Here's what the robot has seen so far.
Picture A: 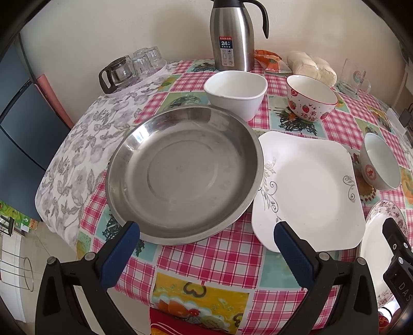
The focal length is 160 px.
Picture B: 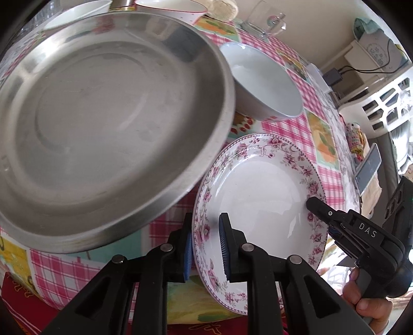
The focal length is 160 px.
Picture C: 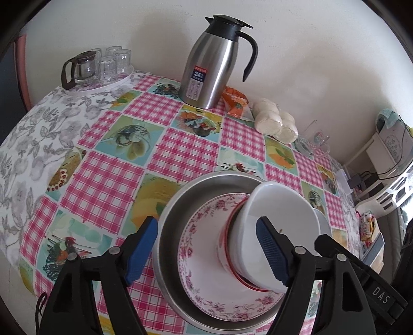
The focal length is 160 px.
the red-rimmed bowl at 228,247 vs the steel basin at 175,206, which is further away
steel basin
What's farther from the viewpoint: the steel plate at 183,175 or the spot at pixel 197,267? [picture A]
steel plate at 183,175
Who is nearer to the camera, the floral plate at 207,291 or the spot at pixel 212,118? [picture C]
floral plate at 207,291
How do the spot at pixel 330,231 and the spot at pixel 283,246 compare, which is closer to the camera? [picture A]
spot at pixel 283,246
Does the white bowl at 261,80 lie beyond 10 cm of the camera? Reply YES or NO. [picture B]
YES
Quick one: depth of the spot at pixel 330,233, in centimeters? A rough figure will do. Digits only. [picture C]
25
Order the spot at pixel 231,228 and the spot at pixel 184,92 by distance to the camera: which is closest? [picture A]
spot at pixel 231,228
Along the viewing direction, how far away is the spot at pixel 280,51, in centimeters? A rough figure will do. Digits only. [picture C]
35
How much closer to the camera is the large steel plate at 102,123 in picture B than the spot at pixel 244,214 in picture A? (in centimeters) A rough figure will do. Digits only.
10
